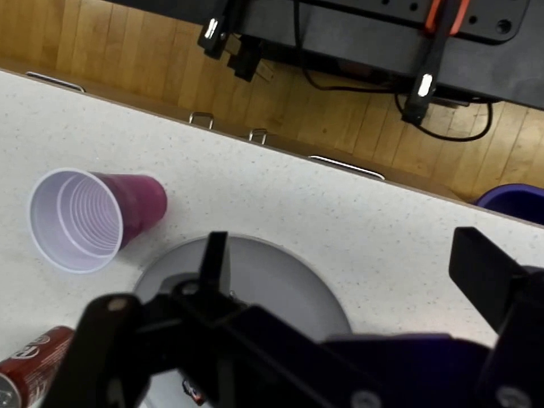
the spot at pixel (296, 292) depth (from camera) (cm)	44
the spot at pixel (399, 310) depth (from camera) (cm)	42
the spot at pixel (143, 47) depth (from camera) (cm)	133
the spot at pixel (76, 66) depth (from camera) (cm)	140
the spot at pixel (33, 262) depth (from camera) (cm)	51
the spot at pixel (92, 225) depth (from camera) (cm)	41
